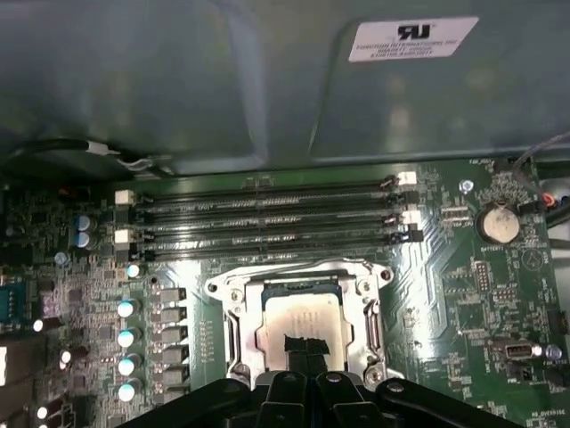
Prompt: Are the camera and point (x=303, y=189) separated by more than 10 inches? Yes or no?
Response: no

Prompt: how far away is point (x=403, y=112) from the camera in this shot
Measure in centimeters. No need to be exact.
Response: 14

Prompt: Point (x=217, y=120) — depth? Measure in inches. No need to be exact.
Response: 6

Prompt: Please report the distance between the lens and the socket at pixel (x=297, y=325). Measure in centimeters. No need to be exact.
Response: 18

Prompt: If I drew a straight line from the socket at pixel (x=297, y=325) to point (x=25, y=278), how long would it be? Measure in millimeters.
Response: 153

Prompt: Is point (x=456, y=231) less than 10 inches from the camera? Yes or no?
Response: yes

